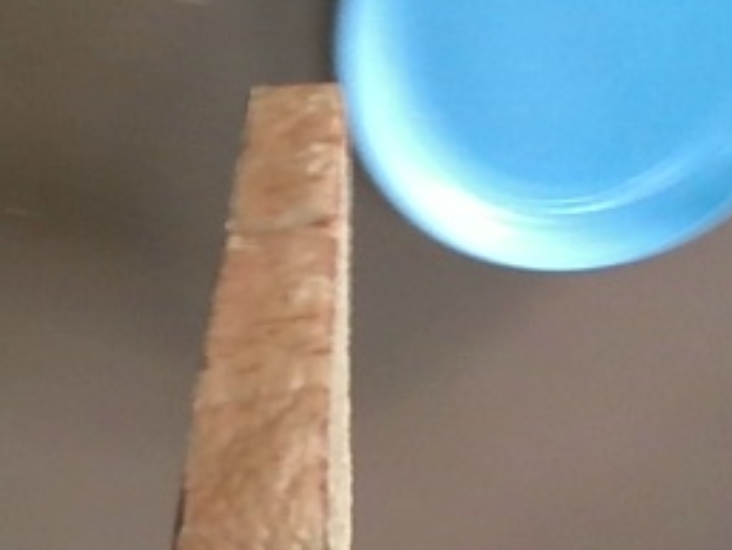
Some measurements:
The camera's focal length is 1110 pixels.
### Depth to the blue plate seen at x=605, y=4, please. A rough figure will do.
About 450 millimeters

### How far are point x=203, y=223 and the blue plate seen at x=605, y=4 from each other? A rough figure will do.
About 183 millimeters

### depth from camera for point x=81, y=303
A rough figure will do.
About 485 millimeters

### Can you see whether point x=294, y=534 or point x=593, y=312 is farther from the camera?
Point x=593, y=312

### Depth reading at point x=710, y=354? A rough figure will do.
About 554 millimeters

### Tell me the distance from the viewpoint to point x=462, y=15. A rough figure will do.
About 443 millimeters

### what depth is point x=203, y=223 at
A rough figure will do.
About 476 millimeters

